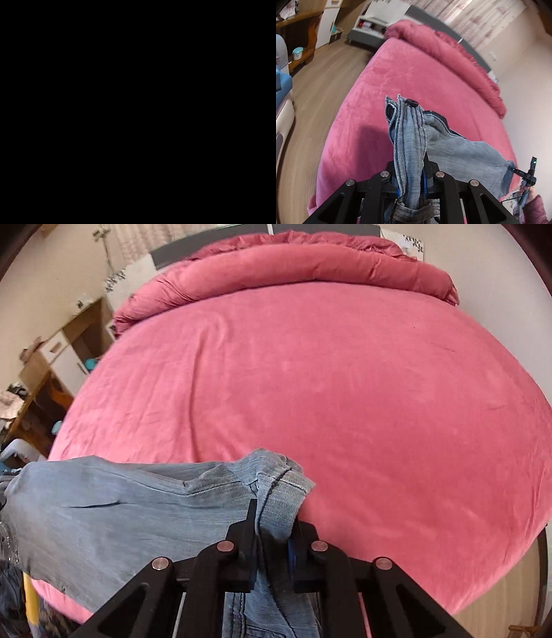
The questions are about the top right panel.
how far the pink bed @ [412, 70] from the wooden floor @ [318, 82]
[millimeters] Approximately 801mm
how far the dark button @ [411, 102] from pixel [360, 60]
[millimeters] Approximately 1294mm
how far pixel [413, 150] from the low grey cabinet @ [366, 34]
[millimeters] Approximately 1567mm
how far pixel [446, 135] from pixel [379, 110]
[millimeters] Approximately 173mm
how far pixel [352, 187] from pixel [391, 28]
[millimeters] Approximately 991mm
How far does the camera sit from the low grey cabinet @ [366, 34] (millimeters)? Approximately 1102mm
